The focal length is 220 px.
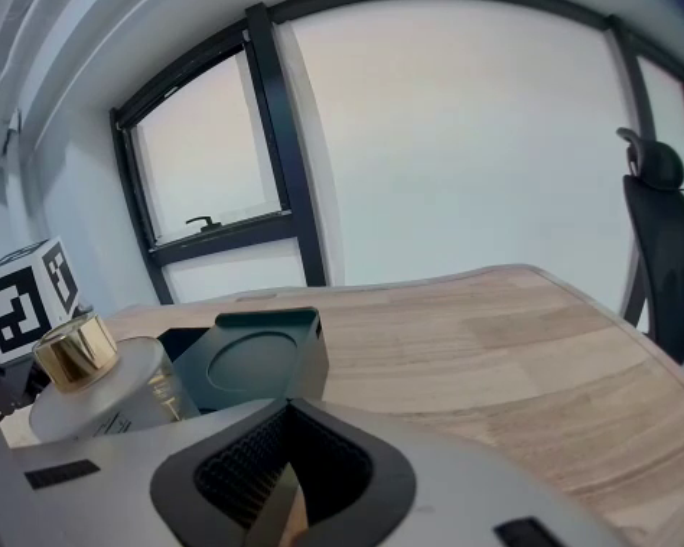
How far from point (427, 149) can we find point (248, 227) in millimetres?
709

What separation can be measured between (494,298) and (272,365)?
37.2cm

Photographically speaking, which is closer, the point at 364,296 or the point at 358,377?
the point at 358,377

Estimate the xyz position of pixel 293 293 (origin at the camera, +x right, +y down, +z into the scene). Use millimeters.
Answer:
(-113, 47, 502)

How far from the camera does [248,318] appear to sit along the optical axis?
0.743ft

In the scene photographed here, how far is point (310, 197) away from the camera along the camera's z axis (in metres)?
0.709

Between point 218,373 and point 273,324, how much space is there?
0.080m

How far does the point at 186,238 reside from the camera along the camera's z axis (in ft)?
2.750

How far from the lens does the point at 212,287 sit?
0.920 meters

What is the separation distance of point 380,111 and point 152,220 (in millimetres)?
1134

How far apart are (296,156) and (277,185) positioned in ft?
0.393

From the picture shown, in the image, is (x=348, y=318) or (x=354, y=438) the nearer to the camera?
(x=354, y=438)

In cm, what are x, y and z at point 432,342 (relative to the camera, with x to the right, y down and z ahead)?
(11.7, 8.6, 26.9)

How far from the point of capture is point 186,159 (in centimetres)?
75.2

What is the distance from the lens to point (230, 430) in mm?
64

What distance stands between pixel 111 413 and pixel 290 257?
826mm

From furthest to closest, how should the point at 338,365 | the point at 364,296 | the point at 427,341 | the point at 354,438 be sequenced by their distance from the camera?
1. the point at 364,296
2. the point at 427,341
3. the point at 338,365
4. the point at 354,438

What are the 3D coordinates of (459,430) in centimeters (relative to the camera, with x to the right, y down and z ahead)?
(10.3, 12.5, 15.0)

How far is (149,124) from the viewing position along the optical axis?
0.690 meters

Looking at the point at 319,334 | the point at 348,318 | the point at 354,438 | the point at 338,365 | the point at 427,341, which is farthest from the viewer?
the point at 348,318

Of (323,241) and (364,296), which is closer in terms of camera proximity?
(364,296)

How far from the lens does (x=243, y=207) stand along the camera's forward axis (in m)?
0.815

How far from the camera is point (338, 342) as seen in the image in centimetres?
29.6
